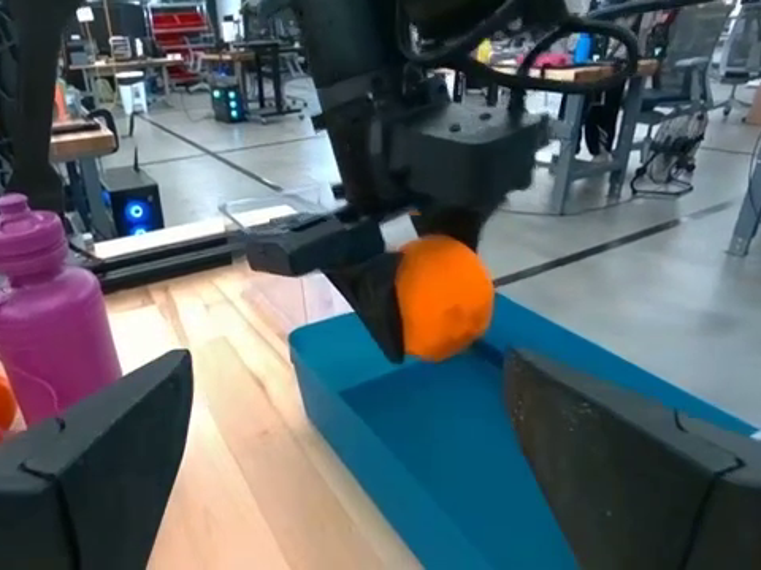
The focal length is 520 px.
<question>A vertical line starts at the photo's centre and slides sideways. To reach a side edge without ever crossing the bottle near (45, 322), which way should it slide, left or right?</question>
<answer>right</answer>
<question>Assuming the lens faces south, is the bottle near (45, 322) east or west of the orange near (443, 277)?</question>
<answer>east</answer>
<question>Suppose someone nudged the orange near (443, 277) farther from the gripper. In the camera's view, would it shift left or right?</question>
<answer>right</answer>
